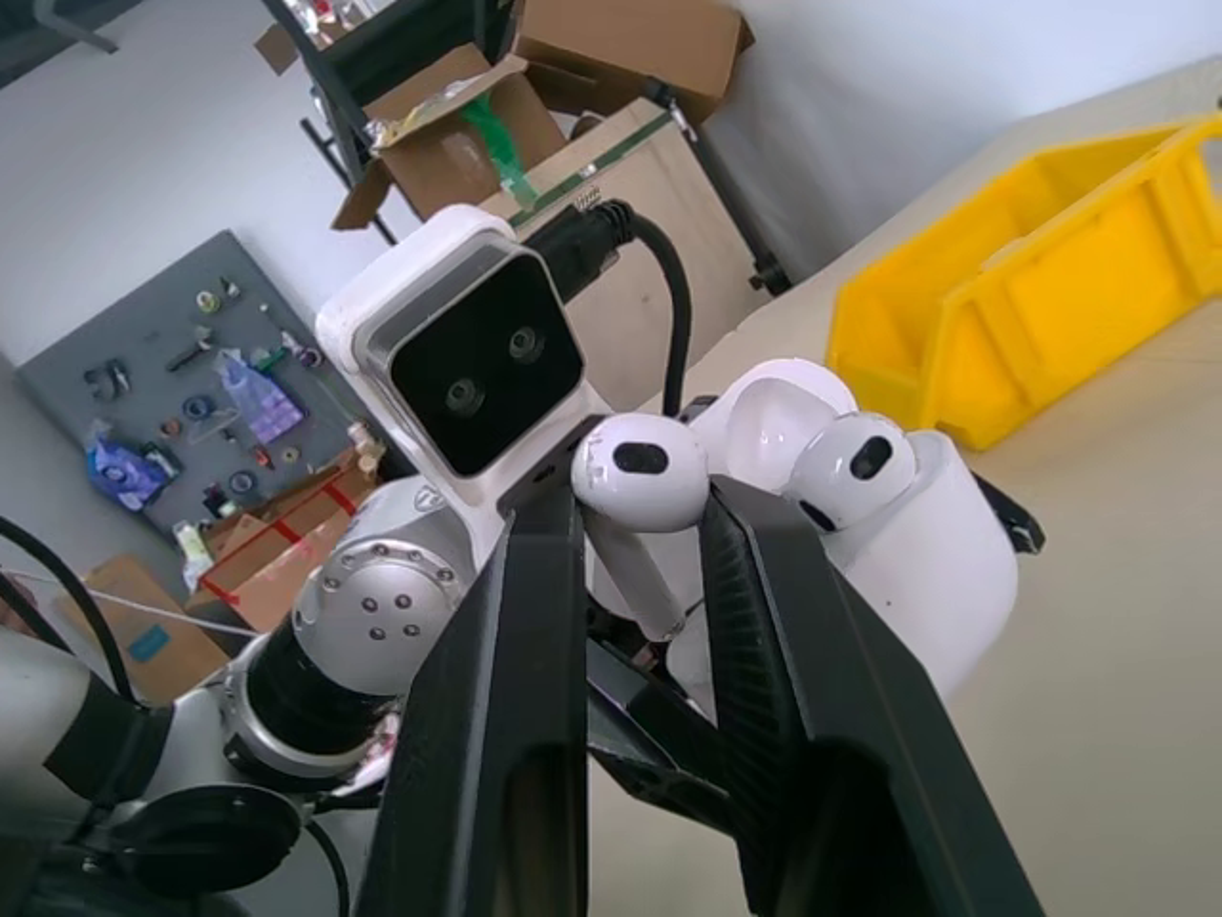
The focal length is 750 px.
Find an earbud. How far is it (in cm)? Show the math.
Pixel: (638, 472)
Edges: (571, 473), (707, 473)
Span in pixels = 707 - 571 = 136 px
Actual span: about 1.8 cm
Depth = focal length * actual span / span in pixels = 750 * 1.8 / 136 = 9.9 cm
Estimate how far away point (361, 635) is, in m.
0.245
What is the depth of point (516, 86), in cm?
93.7
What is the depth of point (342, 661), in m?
0.250
